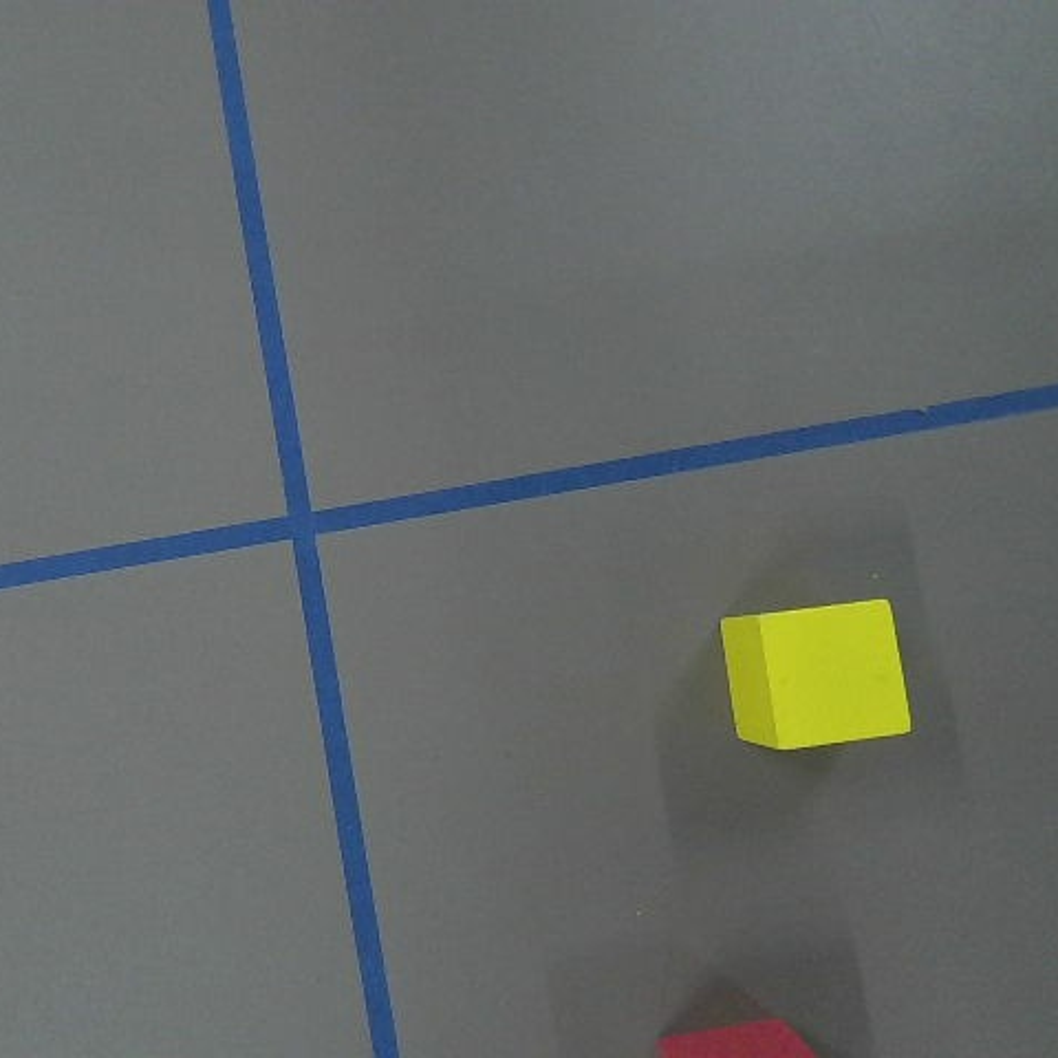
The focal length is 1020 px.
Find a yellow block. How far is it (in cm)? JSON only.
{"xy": [818, 673], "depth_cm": 37.2}
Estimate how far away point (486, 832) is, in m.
0.417
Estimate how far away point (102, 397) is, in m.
0.436
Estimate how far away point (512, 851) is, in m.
0.416
